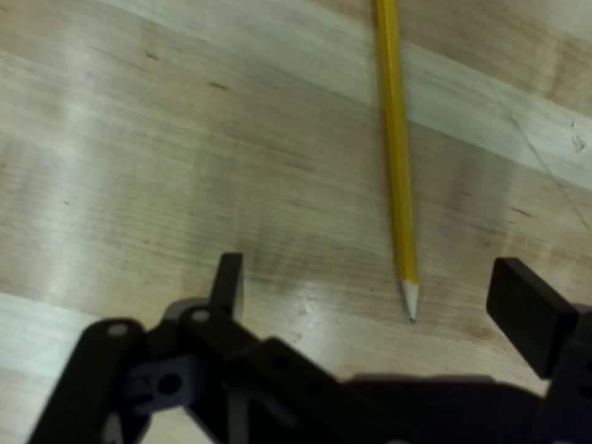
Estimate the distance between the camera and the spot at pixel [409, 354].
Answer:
About 18.9 cm
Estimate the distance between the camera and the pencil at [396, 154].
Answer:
About 17.0 cm
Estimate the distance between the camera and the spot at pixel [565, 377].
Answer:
About 8.8 cm
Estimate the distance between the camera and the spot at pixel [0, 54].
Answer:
About 14.9 cm
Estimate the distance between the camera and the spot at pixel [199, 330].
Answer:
About 10.7 cm
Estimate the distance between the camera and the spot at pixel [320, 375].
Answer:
About 8.7 cm
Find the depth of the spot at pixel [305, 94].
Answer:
About 16.7 cm
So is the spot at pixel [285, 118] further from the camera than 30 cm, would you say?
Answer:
No
